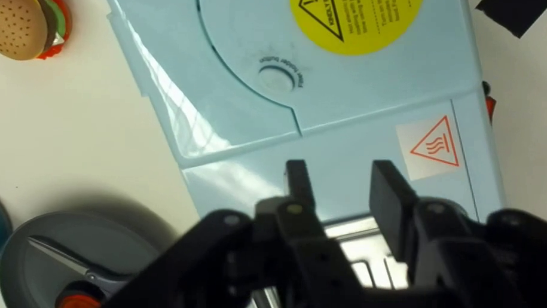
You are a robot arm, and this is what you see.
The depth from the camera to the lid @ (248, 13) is 8.8 inches.
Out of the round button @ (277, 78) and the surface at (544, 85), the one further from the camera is the surface at (544, 85).
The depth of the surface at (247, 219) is 4.9 inches.
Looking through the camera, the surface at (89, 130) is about 20.0 inches away.
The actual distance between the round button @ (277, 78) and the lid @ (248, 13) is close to 1.5 inches.
